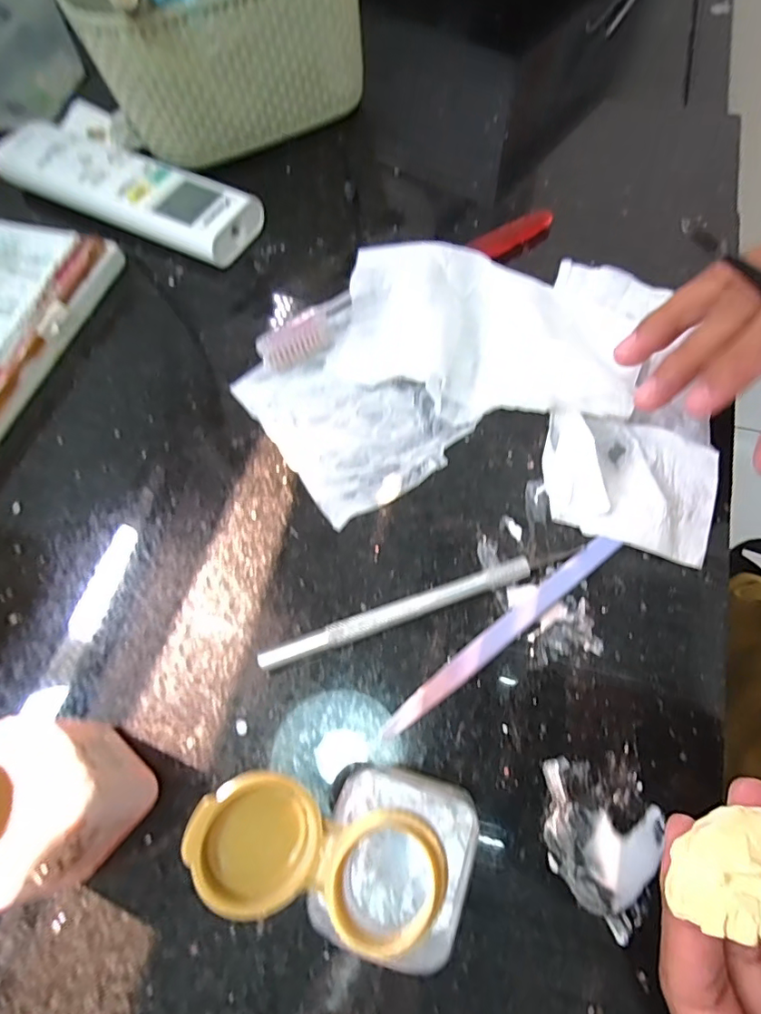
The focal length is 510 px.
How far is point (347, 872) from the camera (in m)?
0.130
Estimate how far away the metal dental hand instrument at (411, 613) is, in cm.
21.3
